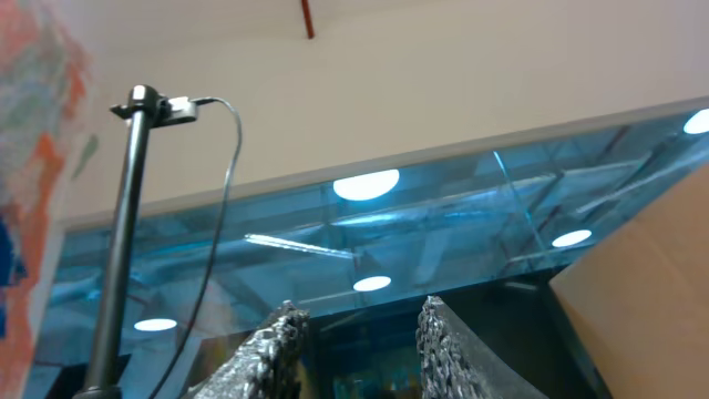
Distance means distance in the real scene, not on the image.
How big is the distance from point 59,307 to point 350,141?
1.23 metres

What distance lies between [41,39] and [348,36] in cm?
117.2

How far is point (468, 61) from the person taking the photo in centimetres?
152.3

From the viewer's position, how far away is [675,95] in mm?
1443

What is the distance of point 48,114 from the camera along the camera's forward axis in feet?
4.34

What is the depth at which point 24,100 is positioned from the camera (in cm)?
122.4

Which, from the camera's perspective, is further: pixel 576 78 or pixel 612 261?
pixel 576 78

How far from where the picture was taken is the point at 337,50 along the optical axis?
5.167 ft

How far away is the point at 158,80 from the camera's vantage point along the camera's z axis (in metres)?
1.56

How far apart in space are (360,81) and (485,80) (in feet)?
1.71

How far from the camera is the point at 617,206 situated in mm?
2028

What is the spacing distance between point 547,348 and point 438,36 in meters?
1.33

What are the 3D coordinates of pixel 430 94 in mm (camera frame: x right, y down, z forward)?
(326, -425, 1476)

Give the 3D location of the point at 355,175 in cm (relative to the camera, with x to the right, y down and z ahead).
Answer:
(1.5, -8.8, 140.9)

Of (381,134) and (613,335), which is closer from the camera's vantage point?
(613,335)

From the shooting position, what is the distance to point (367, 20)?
63.98 inches

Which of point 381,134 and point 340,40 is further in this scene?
point 340,40

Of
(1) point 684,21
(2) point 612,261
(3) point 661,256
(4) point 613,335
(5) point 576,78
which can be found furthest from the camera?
(1) point 684,21

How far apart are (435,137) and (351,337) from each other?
126.9 cm

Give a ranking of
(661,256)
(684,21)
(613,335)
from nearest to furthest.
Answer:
(661,256), (613,335), (684,21)

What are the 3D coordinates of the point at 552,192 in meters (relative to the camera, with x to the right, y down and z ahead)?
(1.132, -0.033, 2.012)

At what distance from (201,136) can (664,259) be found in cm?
147.6

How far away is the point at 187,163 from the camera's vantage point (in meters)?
1.43
